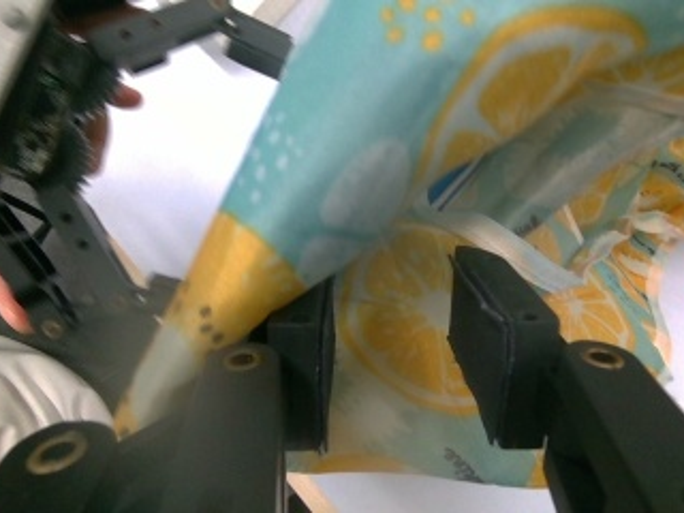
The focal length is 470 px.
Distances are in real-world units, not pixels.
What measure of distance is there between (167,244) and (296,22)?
0.621 feet

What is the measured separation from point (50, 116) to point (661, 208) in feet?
0.85

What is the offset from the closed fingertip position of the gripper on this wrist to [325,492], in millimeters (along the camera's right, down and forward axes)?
(-22, 156, 206)

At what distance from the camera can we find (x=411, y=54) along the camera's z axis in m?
0.07

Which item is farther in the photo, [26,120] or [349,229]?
[26,120]

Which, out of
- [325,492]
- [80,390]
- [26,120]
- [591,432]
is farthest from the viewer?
[80,390]

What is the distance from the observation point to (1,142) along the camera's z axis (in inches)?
5.13

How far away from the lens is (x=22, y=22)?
0.330 feet

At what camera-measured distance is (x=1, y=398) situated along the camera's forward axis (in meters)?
0.43

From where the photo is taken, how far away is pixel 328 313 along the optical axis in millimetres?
82

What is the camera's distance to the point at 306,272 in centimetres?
7.8

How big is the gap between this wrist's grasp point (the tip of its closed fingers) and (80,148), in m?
0.11

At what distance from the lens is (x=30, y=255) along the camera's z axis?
149mm

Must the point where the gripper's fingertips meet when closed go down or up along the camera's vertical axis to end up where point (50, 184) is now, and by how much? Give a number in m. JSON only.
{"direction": "up", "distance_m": 0.029}

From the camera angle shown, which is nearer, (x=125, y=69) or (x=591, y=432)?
(x=591, y=432)

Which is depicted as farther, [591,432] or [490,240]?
[490,240]

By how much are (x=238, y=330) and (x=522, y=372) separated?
47 millimetres

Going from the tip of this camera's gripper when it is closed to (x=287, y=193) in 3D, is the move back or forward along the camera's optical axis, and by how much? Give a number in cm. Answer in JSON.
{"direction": "back", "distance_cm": 4.2}

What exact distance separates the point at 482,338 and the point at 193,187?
1.005ft

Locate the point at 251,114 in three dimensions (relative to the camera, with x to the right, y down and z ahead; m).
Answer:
(-0.066, -0.104, 0.341)

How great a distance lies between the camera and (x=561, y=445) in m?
0.07

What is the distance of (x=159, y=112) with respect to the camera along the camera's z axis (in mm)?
359

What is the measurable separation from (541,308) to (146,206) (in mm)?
341

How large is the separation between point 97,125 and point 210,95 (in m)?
0.19

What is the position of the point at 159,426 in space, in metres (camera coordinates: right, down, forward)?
(-0.025, 0.023, 0.064)

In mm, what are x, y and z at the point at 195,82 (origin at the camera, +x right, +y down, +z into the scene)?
(-111, -132, 353)

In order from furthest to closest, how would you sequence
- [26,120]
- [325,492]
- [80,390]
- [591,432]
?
[80,390] → [325,492] → [26,120] → [591,432]
